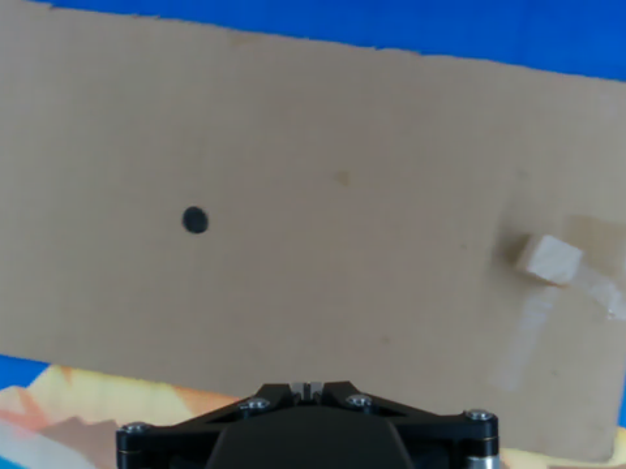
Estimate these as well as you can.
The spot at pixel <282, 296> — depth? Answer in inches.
18.6 inches

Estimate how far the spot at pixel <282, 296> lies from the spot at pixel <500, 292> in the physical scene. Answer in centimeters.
17.1 centimeters

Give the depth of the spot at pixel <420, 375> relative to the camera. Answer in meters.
0.464 meters

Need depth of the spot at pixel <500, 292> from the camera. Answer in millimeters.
461 millimeters

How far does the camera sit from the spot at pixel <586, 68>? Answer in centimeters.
46.3 centimeters

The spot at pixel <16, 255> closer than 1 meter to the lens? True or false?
true

